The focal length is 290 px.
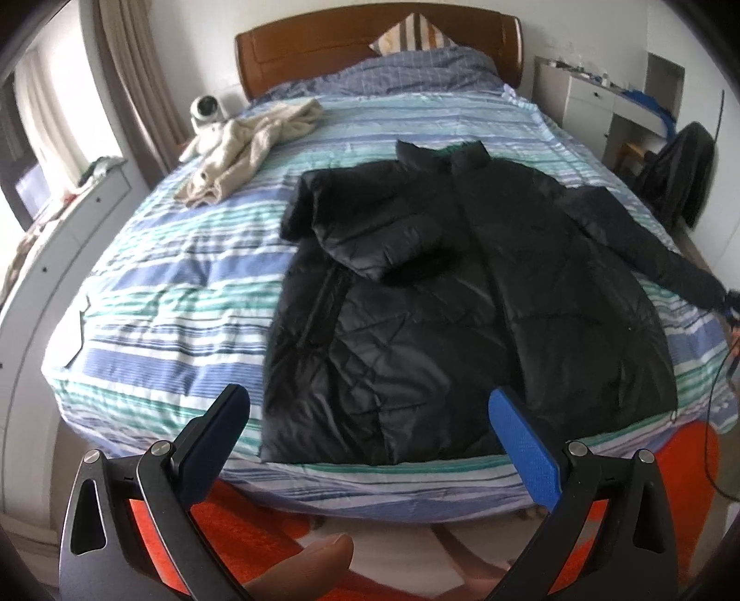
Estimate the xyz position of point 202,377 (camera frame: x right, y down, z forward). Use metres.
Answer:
(-0.201, 0.091, 0.293)

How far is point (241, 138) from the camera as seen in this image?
71.1 centimetres

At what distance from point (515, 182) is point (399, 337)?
43.1 centimetres

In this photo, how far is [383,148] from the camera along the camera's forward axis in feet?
2.162

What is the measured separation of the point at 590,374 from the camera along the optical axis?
0.690 feet

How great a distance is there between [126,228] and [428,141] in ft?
2.939

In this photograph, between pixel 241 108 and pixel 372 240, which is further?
pixel 241 108

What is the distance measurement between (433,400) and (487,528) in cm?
61.0

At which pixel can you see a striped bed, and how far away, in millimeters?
(176, 295), 396 millimeters

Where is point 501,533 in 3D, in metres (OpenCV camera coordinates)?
(0.330, 0.577, 0.480)

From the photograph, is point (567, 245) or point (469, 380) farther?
point (567, 245)

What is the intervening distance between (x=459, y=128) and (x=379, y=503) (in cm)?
94.3

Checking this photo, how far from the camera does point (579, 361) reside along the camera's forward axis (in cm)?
22.0

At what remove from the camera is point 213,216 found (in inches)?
20.48

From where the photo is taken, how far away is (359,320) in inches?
11.53

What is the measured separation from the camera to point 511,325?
10.30 inches

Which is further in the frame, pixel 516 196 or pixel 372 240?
pixel 516 196

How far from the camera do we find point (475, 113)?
2.818ft
